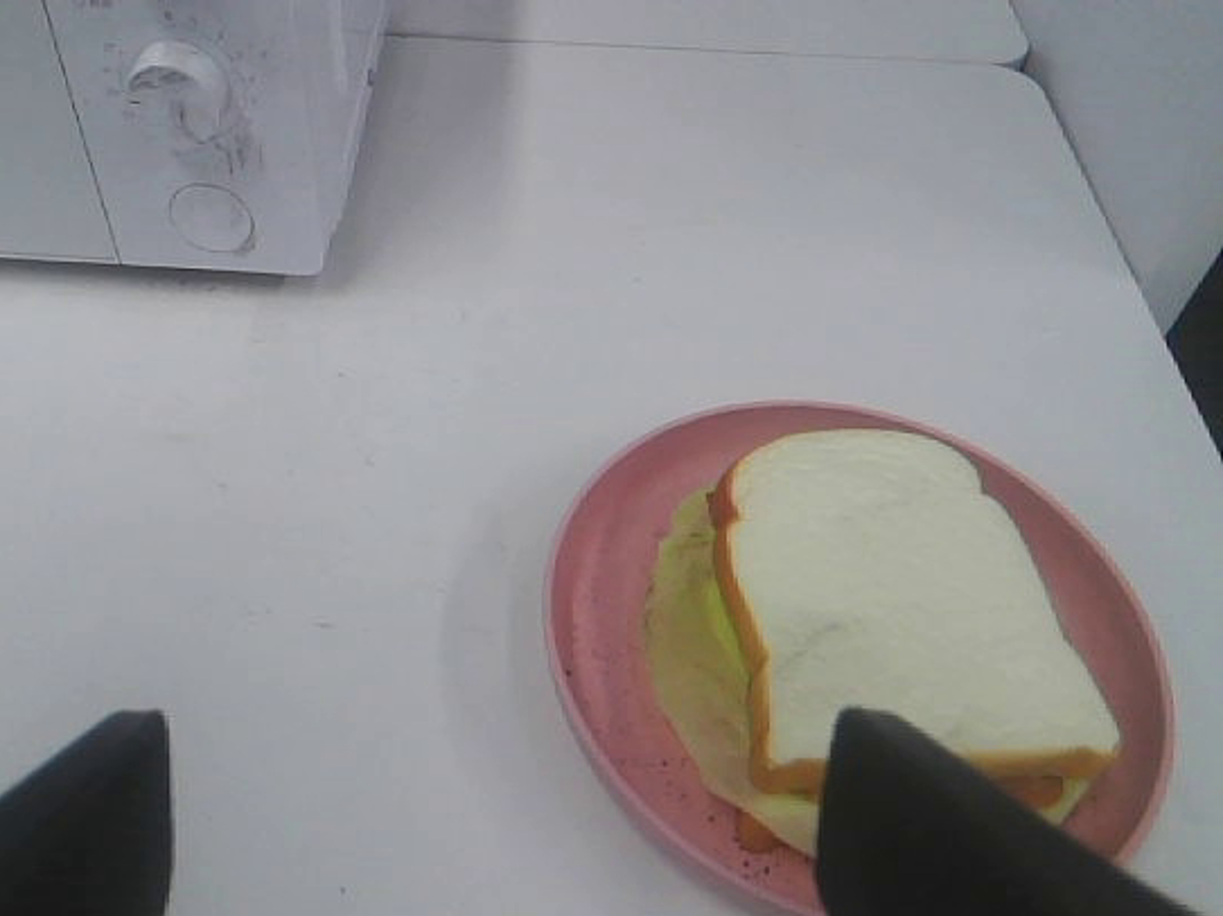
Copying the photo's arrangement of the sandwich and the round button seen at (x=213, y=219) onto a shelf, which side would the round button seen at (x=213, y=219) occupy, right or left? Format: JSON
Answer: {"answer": "left"}
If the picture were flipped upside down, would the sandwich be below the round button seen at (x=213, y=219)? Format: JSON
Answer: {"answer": "no"}
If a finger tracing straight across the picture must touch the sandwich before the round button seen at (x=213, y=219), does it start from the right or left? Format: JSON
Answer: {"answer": "right"}
